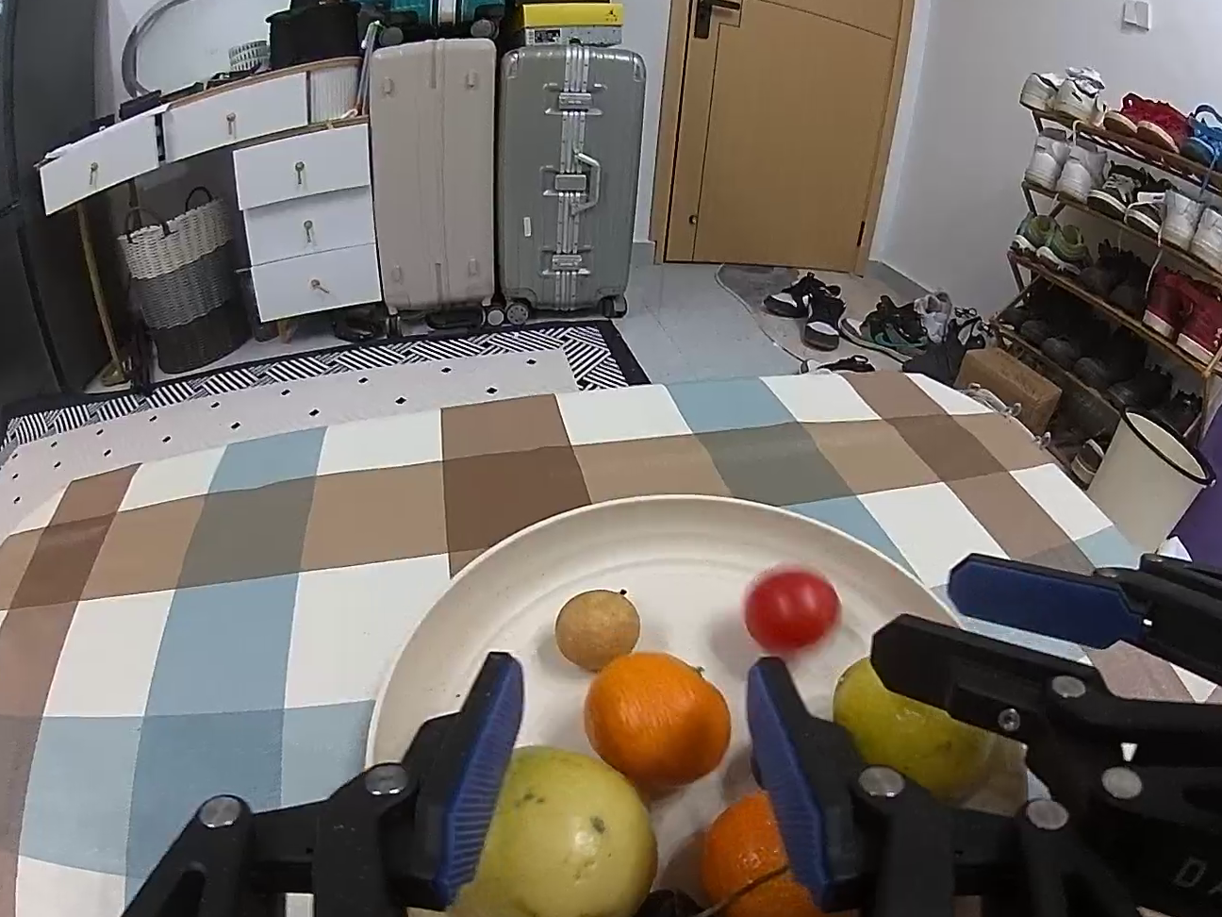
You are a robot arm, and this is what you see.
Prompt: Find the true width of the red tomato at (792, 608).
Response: 3.8 centimeters

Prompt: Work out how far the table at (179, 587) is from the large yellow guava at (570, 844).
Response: 25.4 centimeters

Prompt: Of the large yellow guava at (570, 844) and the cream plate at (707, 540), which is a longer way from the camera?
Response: The cream plate

